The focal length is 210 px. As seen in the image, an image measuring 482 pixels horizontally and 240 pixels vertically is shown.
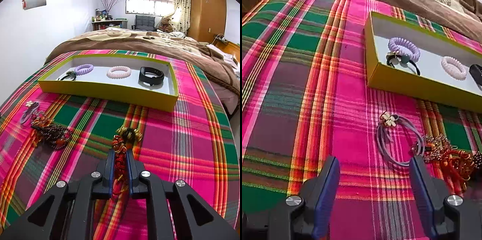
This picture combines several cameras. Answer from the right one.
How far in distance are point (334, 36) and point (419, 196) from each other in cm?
25.0

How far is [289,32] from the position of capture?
247 millimetres

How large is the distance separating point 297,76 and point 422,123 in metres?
0.143

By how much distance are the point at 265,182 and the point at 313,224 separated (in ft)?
0.256

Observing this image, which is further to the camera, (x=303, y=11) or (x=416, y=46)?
(x=416, y=46)

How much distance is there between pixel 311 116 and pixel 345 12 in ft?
0.804

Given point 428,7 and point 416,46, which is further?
point 428,7

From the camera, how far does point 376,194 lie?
156 millimetres

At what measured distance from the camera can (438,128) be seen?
22.6cm

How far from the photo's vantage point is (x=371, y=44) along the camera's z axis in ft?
0.790

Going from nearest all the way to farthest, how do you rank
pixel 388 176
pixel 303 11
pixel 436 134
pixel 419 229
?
pixel 419 229, pixel 388 176, pixel 436 134, pixel 303 11

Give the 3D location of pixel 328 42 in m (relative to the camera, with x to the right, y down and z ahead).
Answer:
(-0.045, -0.102, 0.259)

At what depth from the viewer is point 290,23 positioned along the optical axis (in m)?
0.261

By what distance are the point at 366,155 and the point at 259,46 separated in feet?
0.572

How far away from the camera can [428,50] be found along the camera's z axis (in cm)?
34.1

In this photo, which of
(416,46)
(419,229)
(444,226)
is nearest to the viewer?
(444,226)

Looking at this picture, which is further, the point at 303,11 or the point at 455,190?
the point at 303,11

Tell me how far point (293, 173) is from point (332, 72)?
0.124 metres

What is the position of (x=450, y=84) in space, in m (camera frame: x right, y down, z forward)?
(0.136, -0.054, 0.293)

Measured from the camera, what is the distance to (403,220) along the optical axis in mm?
148

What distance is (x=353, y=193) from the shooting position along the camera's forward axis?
0.495 ft

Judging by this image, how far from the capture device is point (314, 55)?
0.233 metres

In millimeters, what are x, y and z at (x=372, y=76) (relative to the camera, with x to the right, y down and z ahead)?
(11, -46, 217)
